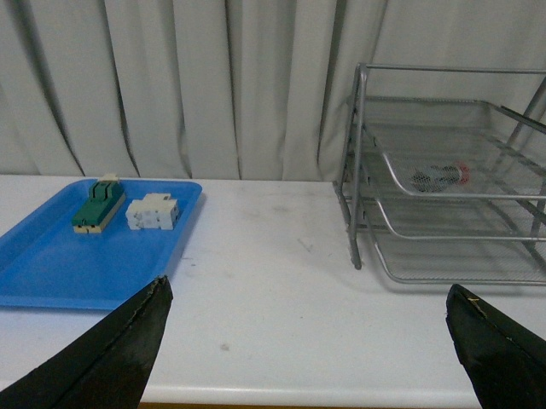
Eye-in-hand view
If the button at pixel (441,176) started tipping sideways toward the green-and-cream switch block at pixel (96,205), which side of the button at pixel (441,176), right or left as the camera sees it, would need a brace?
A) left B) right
A)
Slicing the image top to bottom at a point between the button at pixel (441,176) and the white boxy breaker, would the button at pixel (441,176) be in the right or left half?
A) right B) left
A)
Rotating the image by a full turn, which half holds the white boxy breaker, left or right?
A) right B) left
B)
